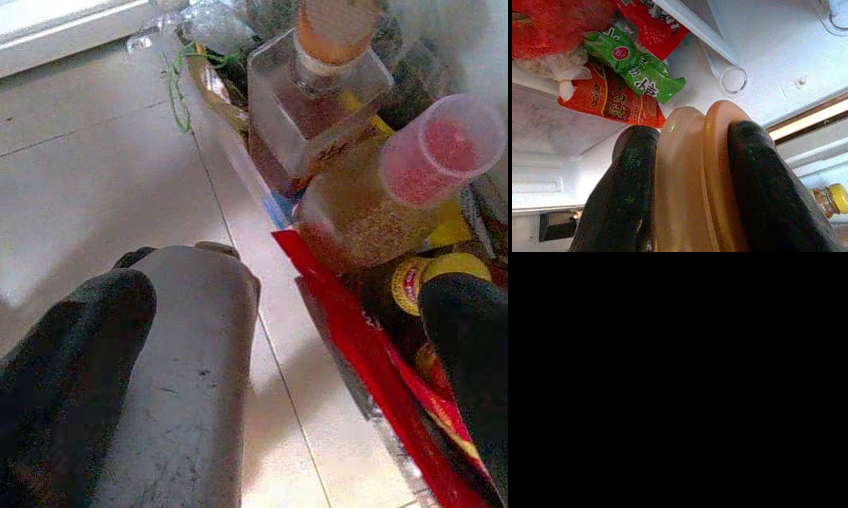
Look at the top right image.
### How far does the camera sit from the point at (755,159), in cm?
6.8 centimeters

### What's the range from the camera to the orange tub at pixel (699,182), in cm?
7.4 centimeters

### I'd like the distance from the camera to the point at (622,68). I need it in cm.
41.2 centimeters

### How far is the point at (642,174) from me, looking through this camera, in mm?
67 millimeters

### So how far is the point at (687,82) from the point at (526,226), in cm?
49.8 centimeters

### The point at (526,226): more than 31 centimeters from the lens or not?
yep

